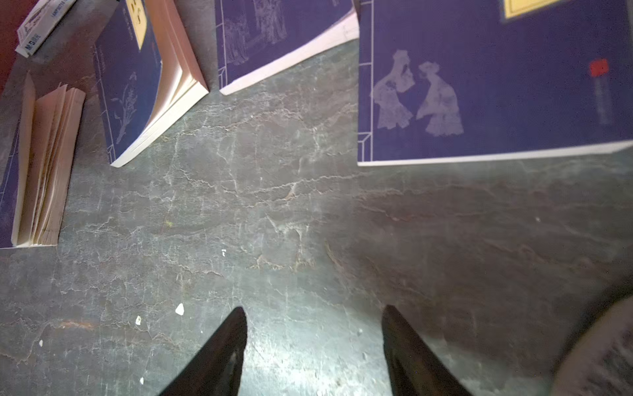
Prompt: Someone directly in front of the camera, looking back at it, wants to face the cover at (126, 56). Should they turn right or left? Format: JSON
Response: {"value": "right"}

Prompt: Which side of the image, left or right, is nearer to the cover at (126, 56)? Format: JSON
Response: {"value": "left"}

